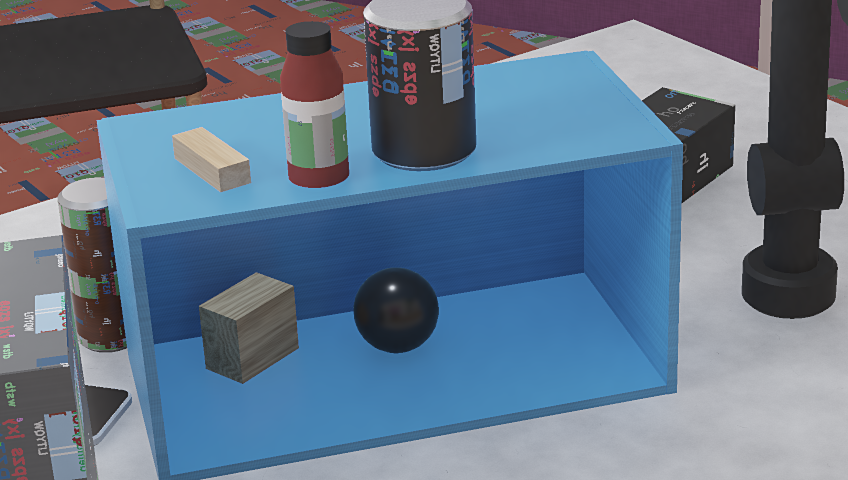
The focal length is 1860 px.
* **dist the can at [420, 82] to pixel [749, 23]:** 3.23 meters.
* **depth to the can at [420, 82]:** 1.25 meters.
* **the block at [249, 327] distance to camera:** 1.41 meters.
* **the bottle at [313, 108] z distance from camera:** 1.24 meters.
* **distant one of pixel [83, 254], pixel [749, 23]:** Pixel [749, 23].
